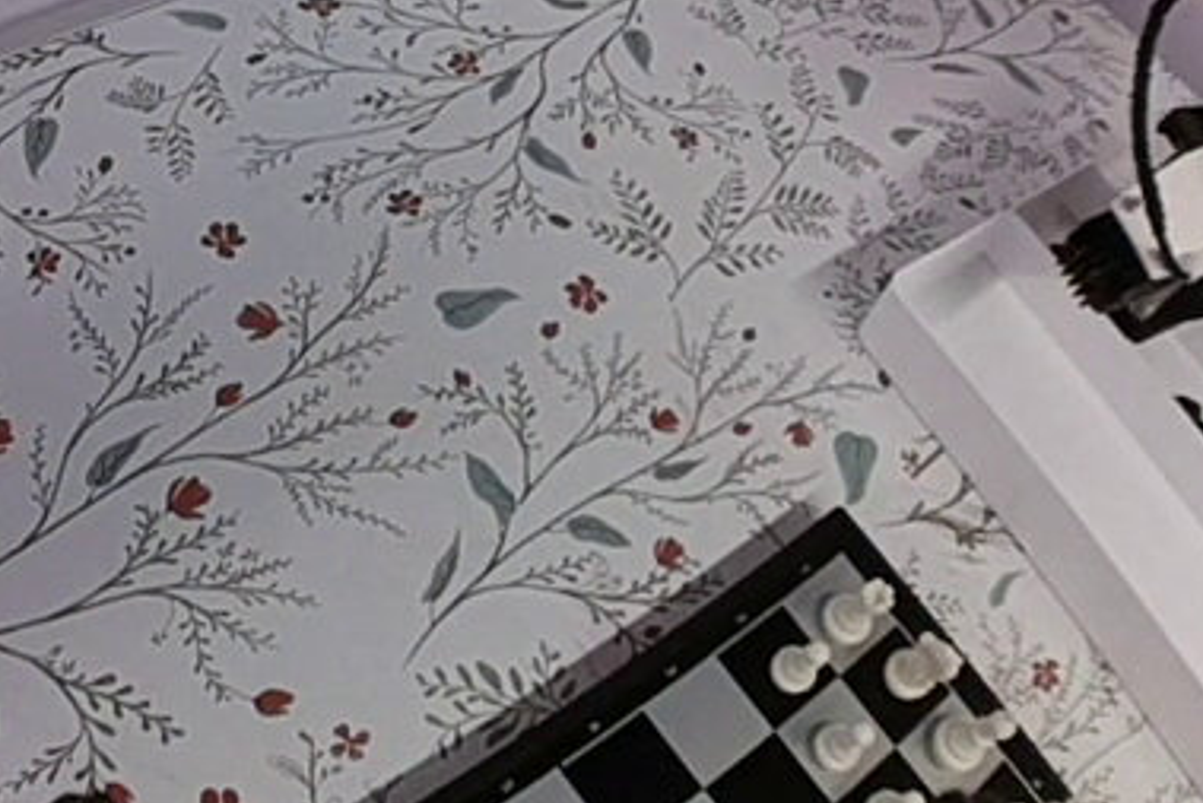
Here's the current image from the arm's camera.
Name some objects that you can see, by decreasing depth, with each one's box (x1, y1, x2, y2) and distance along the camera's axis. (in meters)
- white chess piece: [819, 581, 895, 647], 0.342 m
- white chess piece: [882, 644, 943, 701], 0.332 m
- white chess piece: [771, 641, 832, 695], 0.328 m
- white chess piece: [927, 711, 1016, 774], 0.320 m
- white chess piece: [813, 720, 879, 774], 0.314 m

